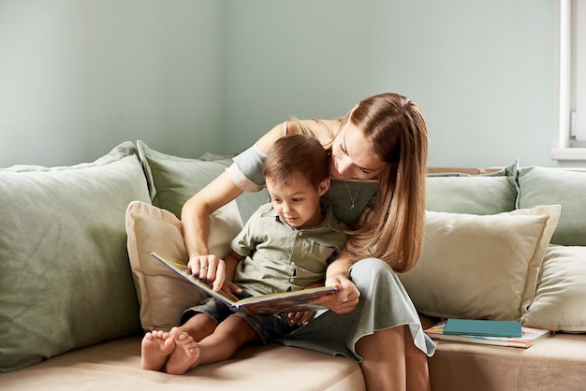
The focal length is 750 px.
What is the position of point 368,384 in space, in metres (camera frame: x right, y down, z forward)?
(0.17, 0.42, 1.67)

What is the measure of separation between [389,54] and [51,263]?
1674 millimetres

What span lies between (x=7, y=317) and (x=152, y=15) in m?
1.39

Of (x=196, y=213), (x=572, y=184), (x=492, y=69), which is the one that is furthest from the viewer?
(x=492, y=69)

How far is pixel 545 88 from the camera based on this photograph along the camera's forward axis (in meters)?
2.64

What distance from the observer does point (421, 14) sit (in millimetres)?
2799

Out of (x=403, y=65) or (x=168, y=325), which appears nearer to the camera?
(x=168, y=325)

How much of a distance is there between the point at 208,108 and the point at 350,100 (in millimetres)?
573

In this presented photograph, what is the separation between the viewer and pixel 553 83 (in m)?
2.63

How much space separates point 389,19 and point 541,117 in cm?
67

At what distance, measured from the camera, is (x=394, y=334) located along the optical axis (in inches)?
65.5

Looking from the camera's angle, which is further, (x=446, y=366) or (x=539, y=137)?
(x=539, y=137)

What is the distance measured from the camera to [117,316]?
5.83 feet

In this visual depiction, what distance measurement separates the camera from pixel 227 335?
1.66m

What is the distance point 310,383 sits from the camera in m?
1.49

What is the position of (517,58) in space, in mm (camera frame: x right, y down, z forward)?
(801, -490, 2674)

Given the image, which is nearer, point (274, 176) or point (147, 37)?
point (274, 176)

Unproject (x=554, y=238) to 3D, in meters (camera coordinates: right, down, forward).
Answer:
(0.78, 0.13, 2.24)

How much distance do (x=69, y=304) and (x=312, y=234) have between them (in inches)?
23.3

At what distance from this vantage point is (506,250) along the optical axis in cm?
205

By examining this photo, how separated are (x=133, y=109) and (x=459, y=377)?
4.54ft

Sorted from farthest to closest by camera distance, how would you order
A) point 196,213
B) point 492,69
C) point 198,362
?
point 492,69
point 196,213
point 198,362

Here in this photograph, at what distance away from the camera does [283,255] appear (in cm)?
183
